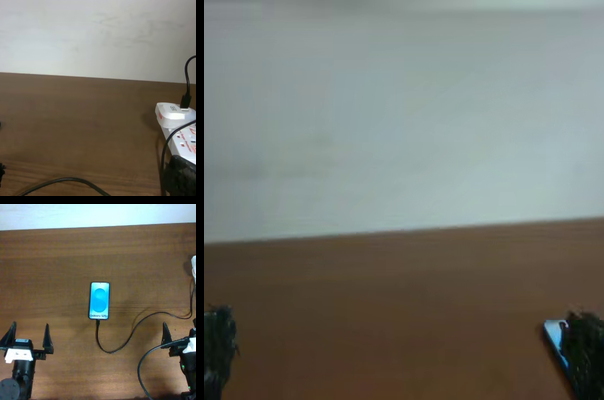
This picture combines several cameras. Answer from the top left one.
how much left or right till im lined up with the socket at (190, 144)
18.6 cm to the right.
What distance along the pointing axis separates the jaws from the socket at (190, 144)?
17.8 cm.
